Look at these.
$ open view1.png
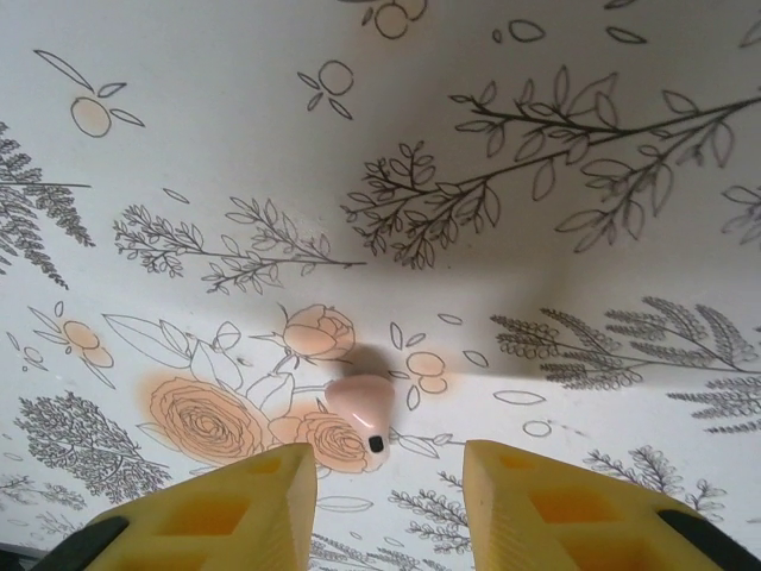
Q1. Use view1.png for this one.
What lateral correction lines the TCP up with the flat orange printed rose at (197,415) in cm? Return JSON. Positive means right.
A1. {"right_cm": -5.7}

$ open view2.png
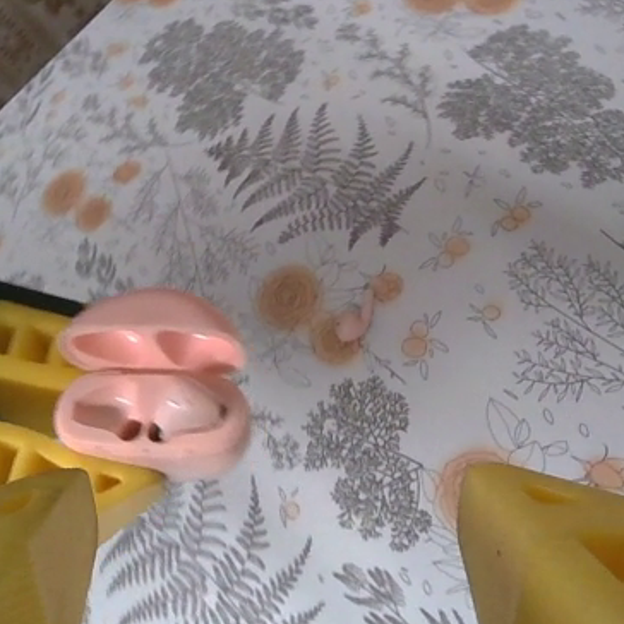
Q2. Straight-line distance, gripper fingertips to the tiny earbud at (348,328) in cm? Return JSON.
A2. {"value_cm": 27.1}

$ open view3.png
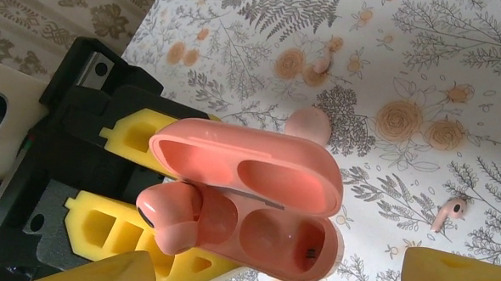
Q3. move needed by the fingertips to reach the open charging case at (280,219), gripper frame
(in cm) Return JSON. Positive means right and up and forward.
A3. {"right_cm": 0.1, "up_cm": 0.8, "forward_cm": 1.0}

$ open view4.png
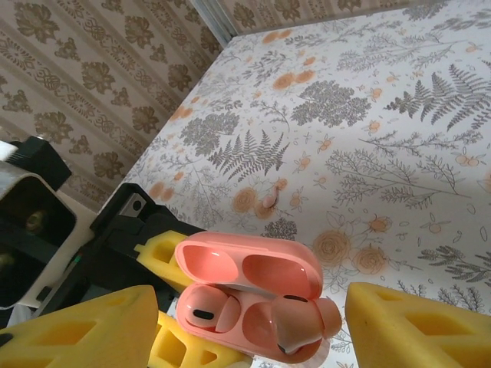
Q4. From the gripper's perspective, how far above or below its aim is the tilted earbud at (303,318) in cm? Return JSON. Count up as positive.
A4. {"up_cm": -0.2}

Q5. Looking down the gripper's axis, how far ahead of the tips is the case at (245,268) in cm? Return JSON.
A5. {"value_cm": 1.6}

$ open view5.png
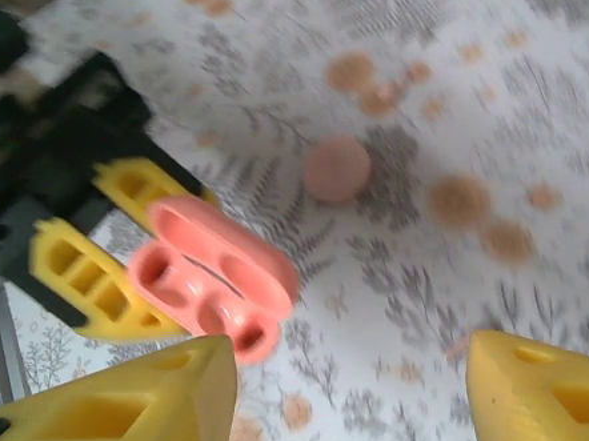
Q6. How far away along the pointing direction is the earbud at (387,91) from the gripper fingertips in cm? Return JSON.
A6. {"value_cm": 31.9}

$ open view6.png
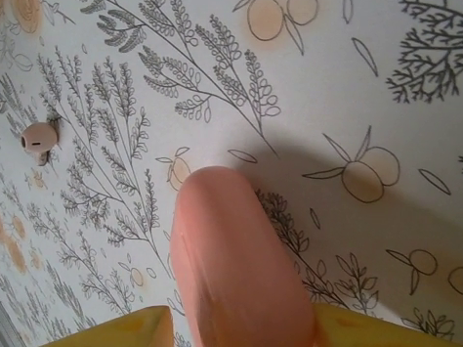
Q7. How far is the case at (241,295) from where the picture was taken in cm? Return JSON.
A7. {"value_cm": 8.3}

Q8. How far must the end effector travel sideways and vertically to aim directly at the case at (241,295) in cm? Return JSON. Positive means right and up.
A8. {"right_cm": 0.0, "up_cm": 1.3}

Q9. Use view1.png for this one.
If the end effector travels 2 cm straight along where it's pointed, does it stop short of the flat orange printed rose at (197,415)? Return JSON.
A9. {"value": true}

